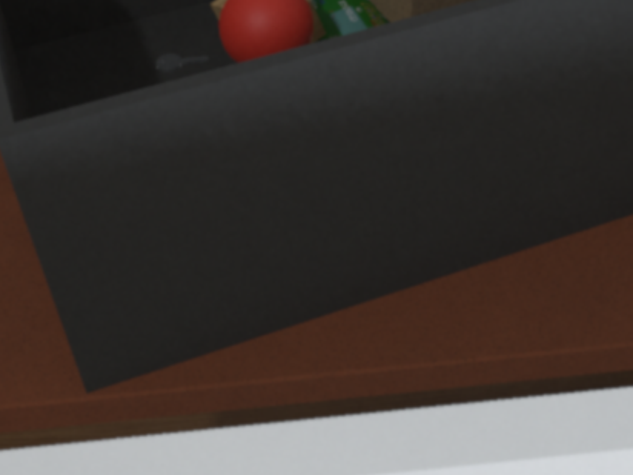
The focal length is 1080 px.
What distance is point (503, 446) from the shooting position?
30.8 cm

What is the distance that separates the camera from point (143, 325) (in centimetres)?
68.3

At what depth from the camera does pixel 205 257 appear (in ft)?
2.166

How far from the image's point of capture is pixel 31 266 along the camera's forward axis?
2.587 feet

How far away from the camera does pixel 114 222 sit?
2.017 feet

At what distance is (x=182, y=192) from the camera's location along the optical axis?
617 mm

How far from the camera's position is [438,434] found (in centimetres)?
31.2

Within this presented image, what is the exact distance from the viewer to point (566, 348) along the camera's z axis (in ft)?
2.326

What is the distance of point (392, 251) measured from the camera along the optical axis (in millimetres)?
718
